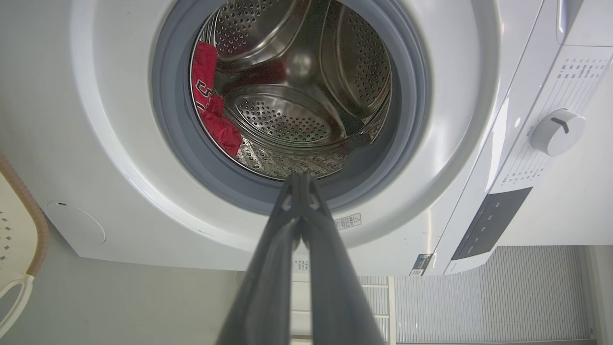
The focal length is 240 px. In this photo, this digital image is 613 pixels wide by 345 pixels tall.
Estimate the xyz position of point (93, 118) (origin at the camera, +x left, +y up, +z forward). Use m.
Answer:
(0.278, 0.063, 0.303)

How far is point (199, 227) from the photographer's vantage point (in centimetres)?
40.8

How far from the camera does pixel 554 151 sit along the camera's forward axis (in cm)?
28.2

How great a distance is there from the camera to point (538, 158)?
0.32 meters

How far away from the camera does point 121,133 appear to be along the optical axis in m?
0.33

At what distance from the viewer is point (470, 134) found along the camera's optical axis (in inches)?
11.61

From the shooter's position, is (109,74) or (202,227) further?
(202,227)

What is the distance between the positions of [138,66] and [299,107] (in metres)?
0.46

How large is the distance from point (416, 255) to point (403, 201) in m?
0.12

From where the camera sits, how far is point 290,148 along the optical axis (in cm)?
76.6

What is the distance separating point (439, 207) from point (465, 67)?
196mm

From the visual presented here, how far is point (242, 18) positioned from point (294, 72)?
0.589 ft

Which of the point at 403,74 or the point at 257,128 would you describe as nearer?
the point at 403,74

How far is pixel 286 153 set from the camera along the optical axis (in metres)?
0.75

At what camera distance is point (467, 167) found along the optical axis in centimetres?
31.3

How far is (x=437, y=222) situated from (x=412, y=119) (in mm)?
181

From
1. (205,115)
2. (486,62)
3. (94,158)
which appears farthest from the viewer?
(205,115)

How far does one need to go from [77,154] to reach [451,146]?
20.69 inches

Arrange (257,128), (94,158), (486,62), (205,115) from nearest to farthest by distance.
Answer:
1. (486,62)
2. (94,158)
3. (205,115)
4. (257,128)

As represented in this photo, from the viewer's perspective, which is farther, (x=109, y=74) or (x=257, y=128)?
(x=257, y=128)

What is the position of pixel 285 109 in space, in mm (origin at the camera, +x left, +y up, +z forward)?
(56, 170, 707)

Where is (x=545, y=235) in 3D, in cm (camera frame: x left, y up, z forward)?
(-48.0, -13.9, 45.0)

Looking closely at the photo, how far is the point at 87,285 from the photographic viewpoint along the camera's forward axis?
20.72 inches
